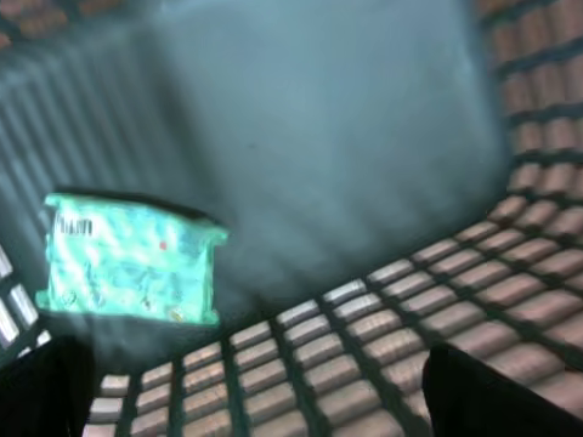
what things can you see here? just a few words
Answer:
green packet, dark tray, woven surface, dark gripper tips
Please report the distance between the lens and the flat packet at x=134, y=260. Measure in centimetres. Digits only.
Answer:
24.9
How far from the camera would you say the spot at x=550, y=23 is, in centimetres? Digits only.
Answer:
24.4
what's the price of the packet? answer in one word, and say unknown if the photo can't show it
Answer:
unknown
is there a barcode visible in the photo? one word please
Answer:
yes
